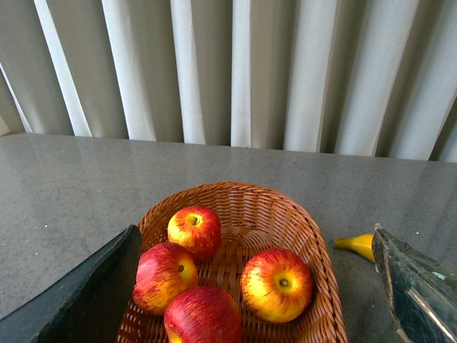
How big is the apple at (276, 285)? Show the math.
Actual size ≈ 7.2 cm
Endpoints: (276, 248), (276, 322)
Size in the image = 322 − 248 = 74 px
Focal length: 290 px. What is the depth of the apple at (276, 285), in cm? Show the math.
Depth = focal length × actual size / size in the image = 290 × 7.2 / 74 = 28.2 cm
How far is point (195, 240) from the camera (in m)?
0.335
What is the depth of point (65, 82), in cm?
66.0
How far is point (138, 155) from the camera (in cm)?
67.6
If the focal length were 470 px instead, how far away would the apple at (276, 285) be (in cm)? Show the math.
Depth = focal length × actual size / size in the image = 470 × 7.2 / 74 = 45.7 cm
